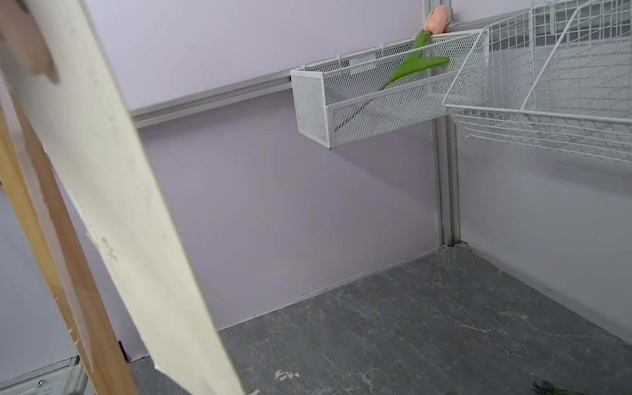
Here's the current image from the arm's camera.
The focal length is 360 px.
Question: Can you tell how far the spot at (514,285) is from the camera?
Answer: The range from the camera to the spot at (514,285) is 65.1 cm.

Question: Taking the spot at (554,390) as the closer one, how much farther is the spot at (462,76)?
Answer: The depth of the spot at (462,76) exceeds that of the spot at (554,390) by 9.5 cm.

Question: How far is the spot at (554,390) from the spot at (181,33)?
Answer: Straight-line distance, the spot at (554,390) to the spot at (181,33): 68.2 cm.

